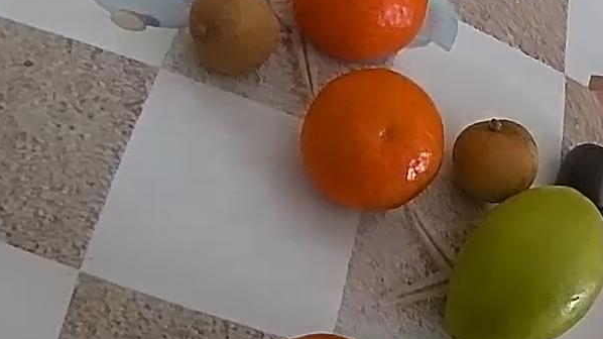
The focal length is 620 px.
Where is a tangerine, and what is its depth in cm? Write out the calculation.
Pixel: (372, 130)
Opposite edges: (300, 138), (443, 138)
Apparent size = 443 - 300 = 143 px
Physical size ≈ 3.5 cm
Distance from the camera = focal length * physical size / apparent size = 620 * 3.5 / 143 = 15.2 cm
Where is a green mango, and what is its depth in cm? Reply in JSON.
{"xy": [534, 261], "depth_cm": 14.7}
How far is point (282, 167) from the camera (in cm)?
16.8
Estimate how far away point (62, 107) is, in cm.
15.4
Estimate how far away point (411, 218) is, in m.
0.176
